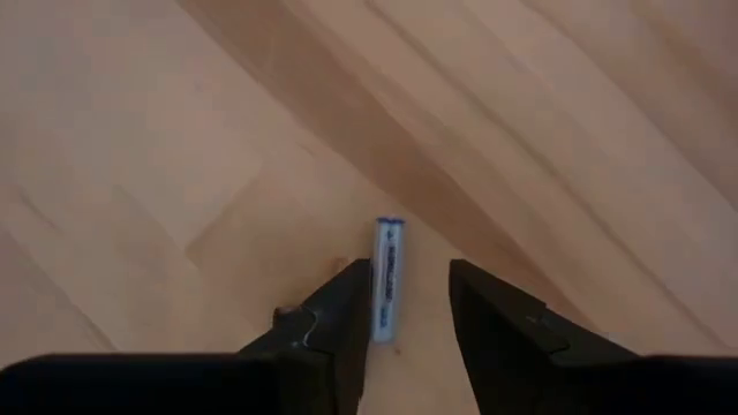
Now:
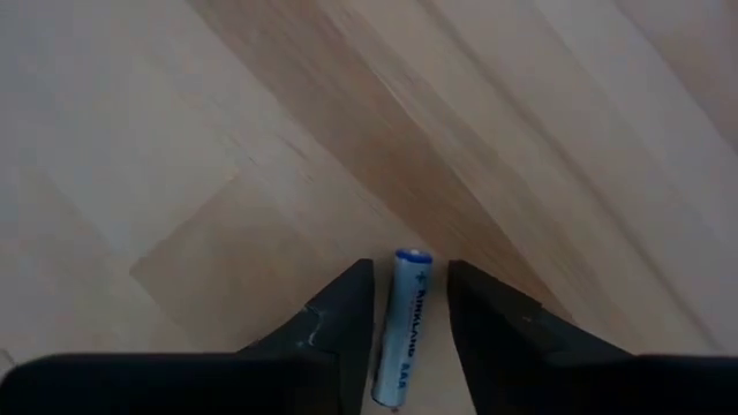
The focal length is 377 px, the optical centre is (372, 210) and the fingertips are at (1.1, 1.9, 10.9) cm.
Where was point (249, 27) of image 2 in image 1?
[263, 57]
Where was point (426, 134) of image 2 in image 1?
[414, 137]
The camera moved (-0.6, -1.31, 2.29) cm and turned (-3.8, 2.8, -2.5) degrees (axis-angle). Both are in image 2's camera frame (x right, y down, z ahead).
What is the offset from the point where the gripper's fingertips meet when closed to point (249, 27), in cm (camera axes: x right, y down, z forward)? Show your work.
In image 1: (263, 57)
Lens distortion: small
Without the rotation = (263, 57) rotated by (3.8, -2.8, 2.5) degrees = (247, 19)
Parallax in y = 19 - 27 = -8 px, too small to triangulate
Depth by eye ≈ 9.9 cm
Right of the camera = (x - centre x) × depth / focal length = (249 - 372) × 9.9 / 377 = -3.2 cm
Down from the camera = (y - centre y) × depth / focal length = (27 - 210) × 9.9 / 377 = -4.8 cm
From the fingertips = (right, down, depth) - fingertips = (-3.2, -4.8, 9.9) - (1.1, 1.9, 10.9) = (-4.3, -6.7, -1.0) cm
Between the fingers? no
